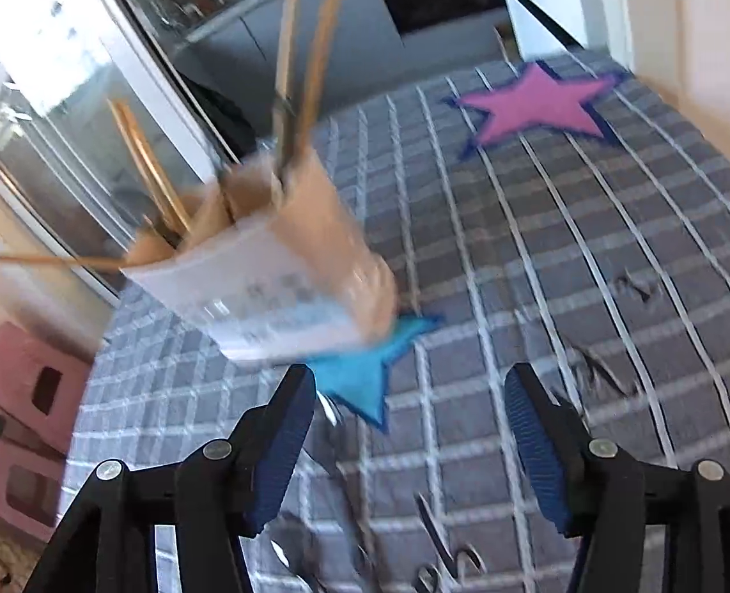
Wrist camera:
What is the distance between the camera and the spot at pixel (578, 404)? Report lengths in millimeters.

188

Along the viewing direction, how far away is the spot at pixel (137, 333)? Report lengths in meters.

0.452

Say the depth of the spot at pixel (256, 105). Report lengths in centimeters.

196.1

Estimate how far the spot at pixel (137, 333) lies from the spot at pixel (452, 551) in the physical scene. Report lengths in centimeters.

44.8

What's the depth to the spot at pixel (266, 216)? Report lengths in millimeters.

186

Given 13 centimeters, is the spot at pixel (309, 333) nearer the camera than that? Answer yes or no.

No.

